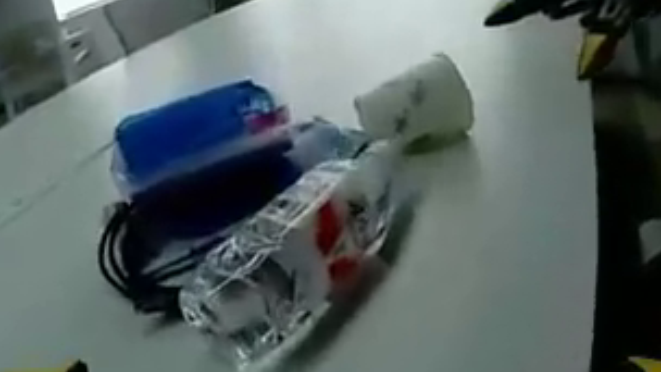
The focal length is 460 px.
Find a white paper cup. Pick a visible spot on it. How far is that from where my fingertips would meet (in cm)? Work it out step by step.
Where the fingertips would meet: at (359, 332), depth ≈ 12.4 cm
White paper cup: at (425, 103), depth ≈ 36.4 cm
Ahead = object depth - fingertip depth = 36.4 - 12.4 = 24.0 cm
Right of the fingertips ≈ 4.7 cm
Down from the fingertips ≈ -9.1 cm
Distance = sqrt(ahead^2 + right^2 + down^2) = sqrt(24.0^2 + 4.7^2 + (-9.1)^2) = 26.1 cm
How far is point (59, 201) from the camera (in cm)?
43.9
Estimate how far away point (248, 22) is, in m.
1.18
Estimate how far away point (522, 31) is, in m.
0.66
